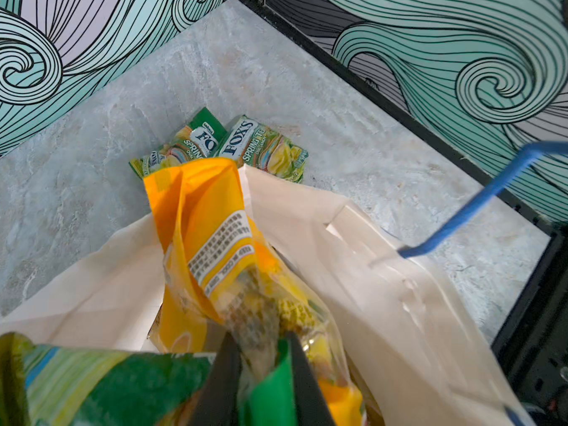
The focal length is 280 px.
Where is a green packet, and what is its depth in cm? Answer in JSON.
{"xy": [253, 144], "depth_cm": 42.4}
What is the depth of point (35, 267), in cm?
40.9
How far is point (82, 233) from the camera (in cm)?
42.7
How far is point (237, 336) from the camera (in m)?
0.09
